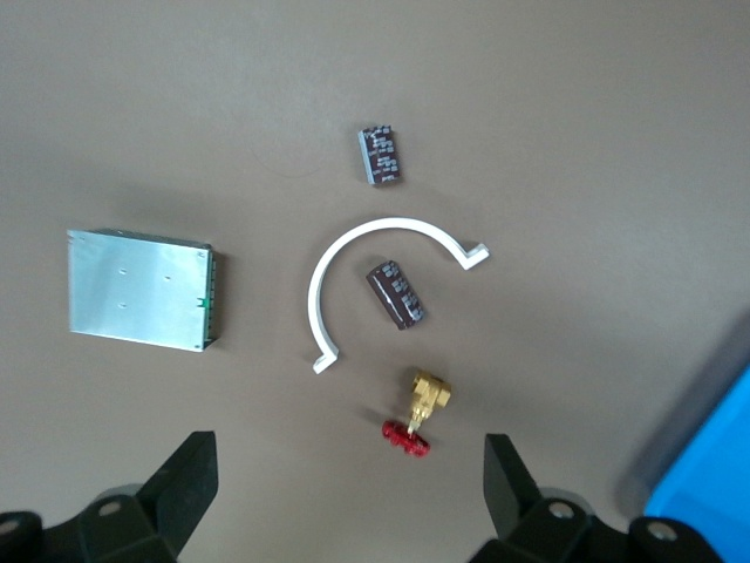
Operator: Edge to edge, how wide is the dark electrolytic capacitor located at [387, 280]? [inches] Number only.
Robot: 1.2
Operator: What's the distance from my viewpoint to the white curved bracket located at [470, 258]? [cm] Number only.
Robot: 40.9
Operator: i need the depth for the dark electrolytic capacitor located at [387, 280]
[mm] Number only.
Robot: 415
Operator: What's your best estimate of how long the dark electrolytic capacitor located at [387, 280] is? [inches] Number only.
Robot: 2.4
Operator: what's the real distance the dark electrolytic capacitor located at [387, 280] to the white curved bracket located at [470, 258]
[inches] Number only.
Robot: 3.1
